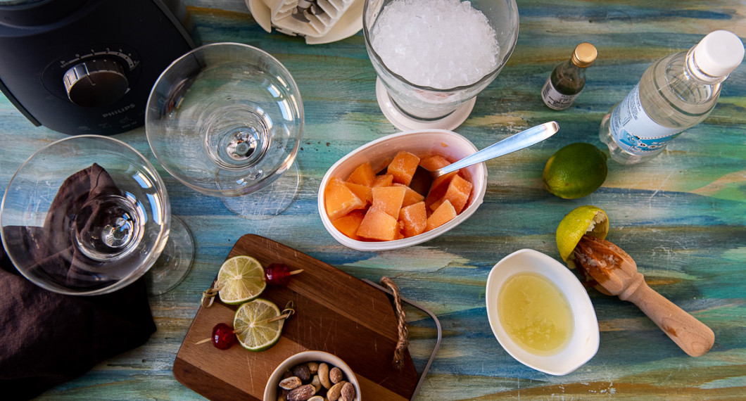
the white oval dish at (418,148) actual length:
0.147 m
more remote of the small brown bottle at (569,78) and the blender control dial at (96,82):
The small brown bottle
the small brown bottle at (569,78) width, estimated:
0.032 m
